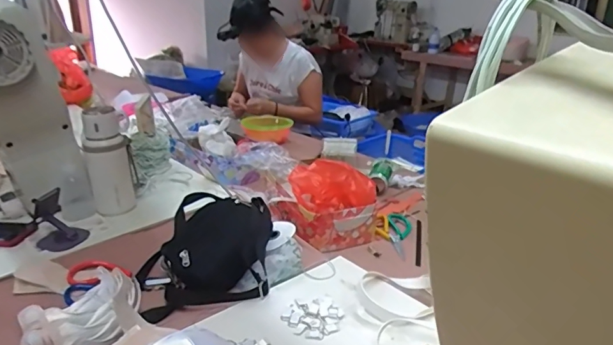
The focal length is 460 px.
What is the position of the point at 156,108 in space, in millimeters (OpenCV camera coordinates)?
(-516, -218, 1584)

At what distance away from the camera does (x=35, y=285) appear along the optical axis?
0.761 metres

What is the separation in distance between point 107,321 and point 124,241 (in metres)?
0.271

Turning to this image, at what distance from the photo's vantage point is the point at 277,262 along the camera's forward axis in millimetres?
792

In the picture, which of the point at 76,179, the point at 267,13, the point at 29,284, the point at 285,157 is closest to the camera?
the point at 29,284

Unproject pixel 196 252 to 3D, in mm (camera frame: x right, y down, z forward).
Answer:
(-188, 137, 787)

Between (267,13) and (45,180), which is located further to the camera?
(267,13)

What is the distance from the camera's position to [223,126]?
1382mm

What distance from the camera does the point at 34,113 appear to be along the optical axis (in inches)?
33.64

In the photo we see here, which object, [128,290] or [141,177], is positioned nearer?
[128,290]

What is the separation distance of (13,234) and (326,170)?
0.640 metres

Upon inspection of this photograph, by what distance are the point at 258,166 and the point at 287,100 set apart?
2.618ft

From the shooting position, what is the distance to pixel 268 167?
3.909 feet

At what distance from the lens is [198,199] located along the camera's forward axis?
0.890 metres

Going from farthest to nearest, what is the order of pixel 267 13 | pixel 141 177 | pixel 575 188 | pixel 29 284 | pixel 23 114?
1. pixel 267 13
2. pixel 141 177
3. pixel 23 114
4. pixel 29 284
5. pixel 575 188

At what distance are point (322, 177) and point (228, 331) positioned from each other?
0.458 metres

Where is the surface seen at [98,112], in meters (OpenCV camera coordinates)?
(-0.393, -0.114, 0.872)

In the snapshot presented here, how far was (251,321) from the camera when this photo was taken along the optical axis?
68.2 centimetres

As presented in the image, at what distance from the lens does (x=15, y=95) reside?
804 mm

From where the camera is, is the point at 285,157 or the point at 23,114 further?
the point at 285,157

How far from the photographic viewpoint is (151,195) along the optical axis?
1.054 meters

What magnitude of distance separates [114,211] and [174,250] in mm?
241

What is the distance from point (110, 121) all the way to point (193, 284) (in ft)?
1.206
